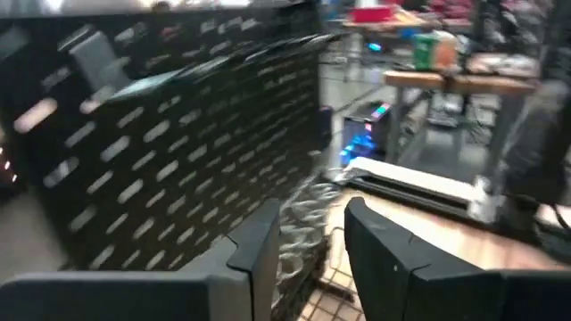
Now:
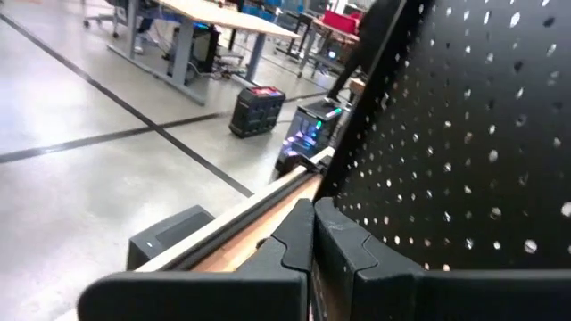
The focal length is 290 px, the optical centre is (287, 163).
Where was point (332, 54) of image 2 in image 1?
[374, 46]
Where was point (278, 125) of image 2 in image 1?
[335, 137]
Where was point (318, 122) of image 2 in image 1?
[367, 125]
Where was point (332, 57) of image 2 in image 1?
[376, 49]
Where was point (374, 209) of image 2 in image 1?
hidden
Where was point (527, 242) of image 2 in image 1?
moved
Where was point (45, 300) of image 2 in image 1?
out of view
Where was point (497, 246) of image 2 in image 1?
moved
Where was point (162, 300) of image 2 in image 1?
on the gripper
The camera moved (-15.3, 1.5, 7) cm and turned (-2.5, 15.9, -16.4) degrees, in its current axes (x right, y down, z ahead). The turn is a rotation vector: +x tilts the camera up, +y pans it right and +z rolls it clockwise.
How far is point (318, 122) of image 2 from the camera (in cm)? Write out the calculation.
In image 1: (367, 125)
Lens distortion: small
With the camera's turn undone = (367, 125) rotated by (2.5, -15.9, 16.4) degrees = (295, 126)
Parallax in x = 295 - 318 = -23 px
Pixels from centre = 295 - 287 = 8 px
Depth = (focal length × move right - pixels from centre × move ahead) / parallax = (290 × (-15.3) - 8 × 7) / (-23) = (-4437 - 56) / (-23) = -4493 / (-23) = 195.3 cm
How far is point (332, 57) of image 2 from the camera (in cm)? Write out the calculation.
In image 1: (376, 49)
Lens distortion: small
With the camera's turn undone = (376, 49) rotated by (2.5, -15.9, 16.4) degrees = (323, 59)
Parallax in x = 323 - 332 = -9 px, too small to triangulate
Estimated depth ≈ 483.2 cm
